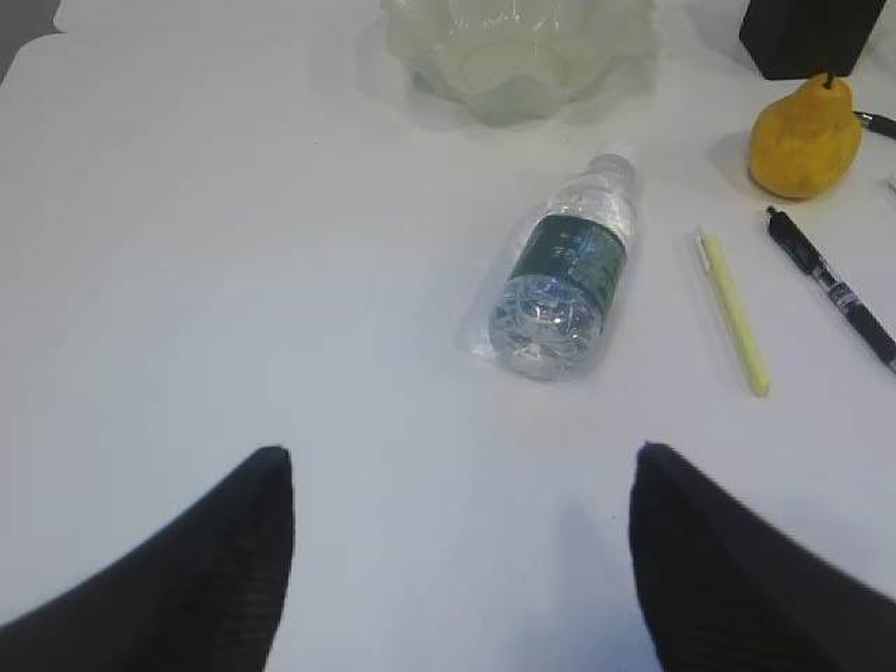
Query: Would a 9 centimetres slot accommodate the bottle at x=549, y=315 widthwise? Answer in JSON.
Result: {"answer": true}
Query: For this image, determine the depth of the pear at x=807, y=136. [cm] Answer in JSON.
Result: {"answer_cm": 44.9}
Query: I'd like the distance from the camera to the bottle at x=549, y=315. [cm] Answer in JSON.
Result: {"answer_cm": 36.3}
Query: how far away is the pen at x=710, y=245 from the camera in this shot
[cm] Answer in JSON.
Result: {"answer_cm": 44.9}
